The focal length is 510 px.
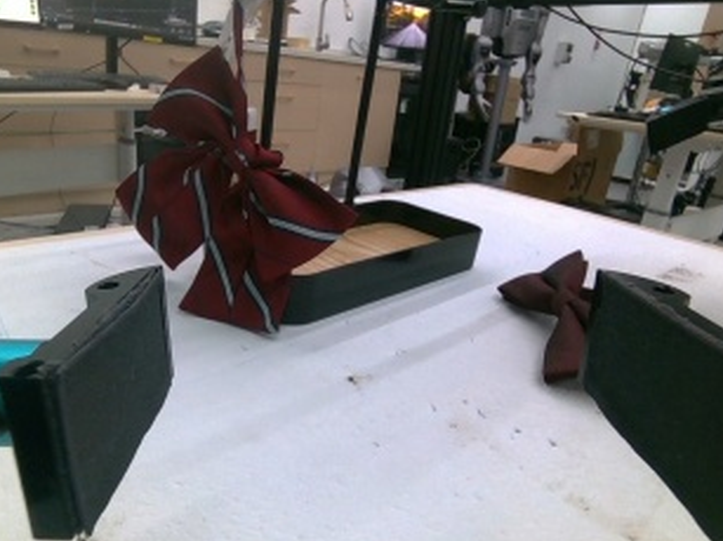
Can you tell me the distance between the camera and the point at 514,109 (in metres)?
3.808

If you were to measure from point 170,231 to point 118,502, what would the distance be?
177mm

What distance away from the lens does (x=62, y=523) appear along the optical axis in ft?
0.204

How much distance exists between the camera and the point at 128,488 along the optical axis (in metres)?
0.162

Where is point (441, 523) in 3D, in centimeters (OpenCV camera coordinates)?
(2.6, 8.3, 16.9)

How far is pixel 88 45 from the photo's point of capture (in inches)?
86.46

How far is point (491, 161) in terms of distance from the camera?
12.568 feet

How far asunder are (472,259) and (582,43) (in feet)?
14.455

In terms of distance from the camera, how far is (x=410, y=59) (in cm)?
340.5

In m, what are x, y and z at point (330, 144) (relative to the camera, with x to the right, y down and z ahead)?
(-0.207, -0.828, 3.353)

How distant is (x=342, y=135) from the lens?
11.123ft

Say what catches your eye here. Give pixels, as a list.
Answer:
- striped bow tie (231, 210)

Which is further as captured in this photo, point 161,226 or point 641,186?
point 641,186

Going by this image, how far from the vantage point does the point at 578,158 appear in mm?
2286

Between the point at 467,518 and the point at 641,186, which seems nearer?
the point at 467,518

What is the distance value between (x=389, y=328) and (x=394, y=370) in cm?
4.3

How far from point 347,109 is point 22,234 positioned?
2062mm

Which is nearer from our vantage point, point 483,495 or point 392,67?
point 483,495
